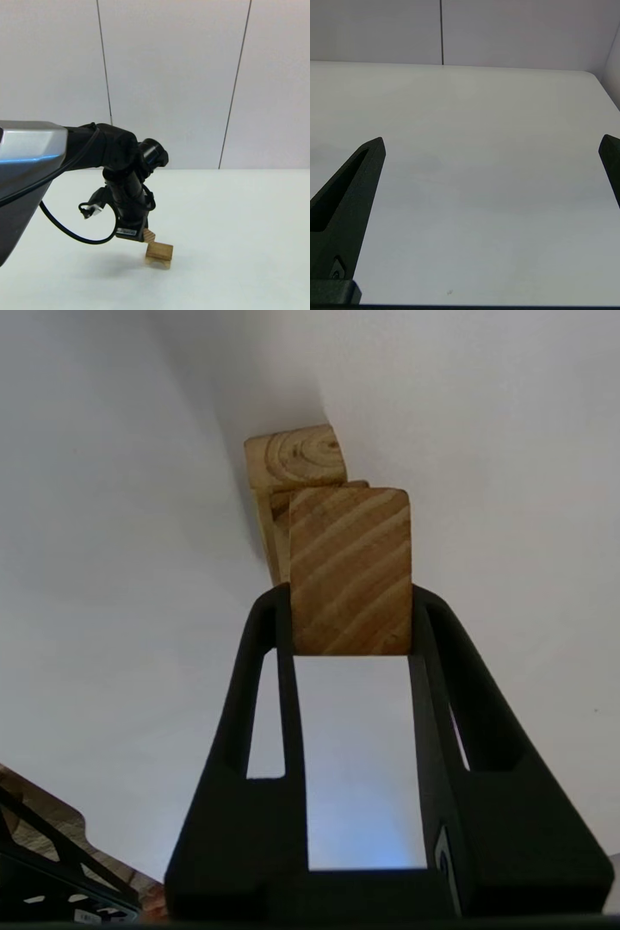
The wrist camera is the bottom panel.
Has the stacked blocks located at 294,459 got more than 40 cm of space between it and the camera? Return JSON.
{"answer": false}

Next: depth of the spot at 311,772 minus depth of the triangular block located at 349,568. Answer in centimeters. Return JSON.
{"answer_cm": 24.2}

Camera distance of the spot at 118,694? Answer in centimeters. Return JSON.
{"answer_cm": 26.8}

What depth does the camera see the spot at 58,410 at? Answer in centimeters. Return JSON.
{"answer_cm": 16.5}

What distance is the spot at 375,334 from the camera at? Answer in centimeters. Return JSON.
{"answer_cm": 16.4}

